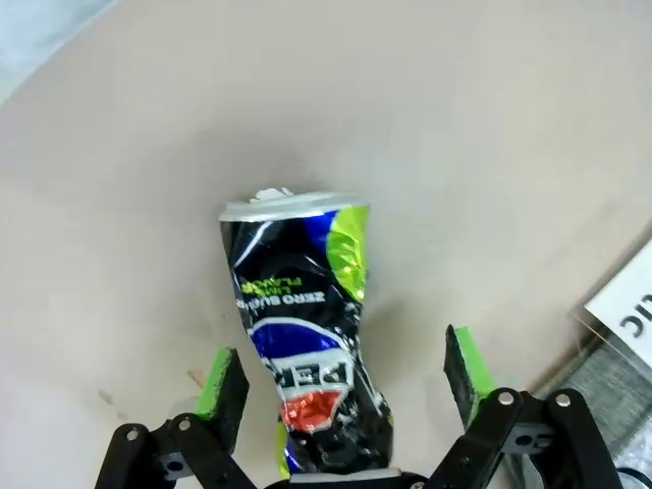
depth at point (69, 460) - 6.7 in
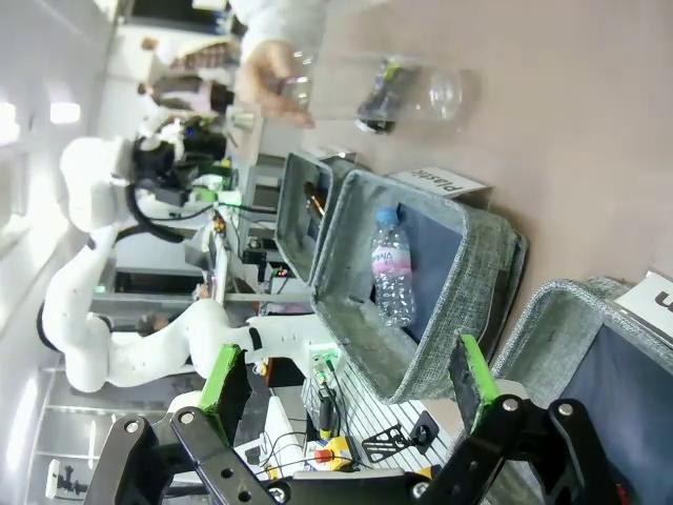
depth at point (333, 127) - 32.3 in
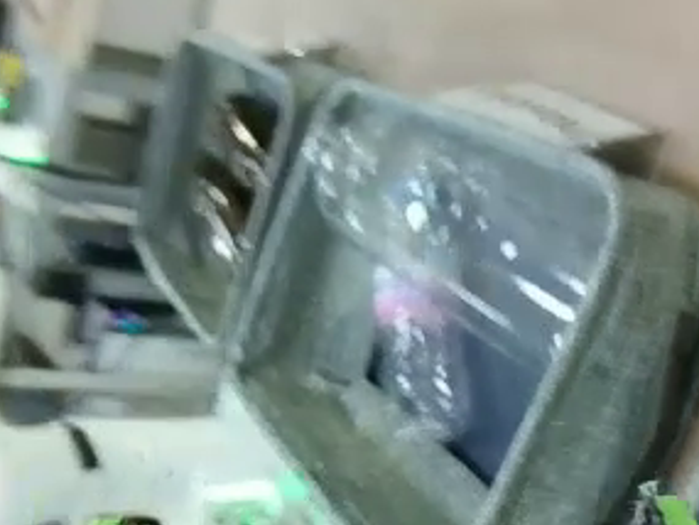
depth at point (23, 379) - 93.8 in
